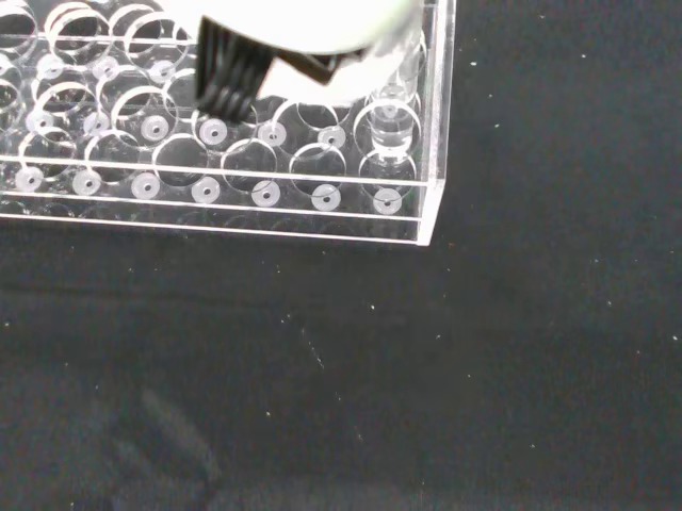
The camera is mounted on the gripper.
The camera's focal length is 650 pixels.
Which lies at the greater depth: the point at (x=58, y=147) or the point at (x=498, y=496)?
the point at (x=58, y=147)
Could you estimate how far the point at (x=295, y=407) is from the camera?
241mm
Camera distance of the point at (x=97, y=278)?
256mm
Estimate the distance from the camera to the point at (x=64, y=449).
241mm
depth of the point at (x=355, y=459)
235mm
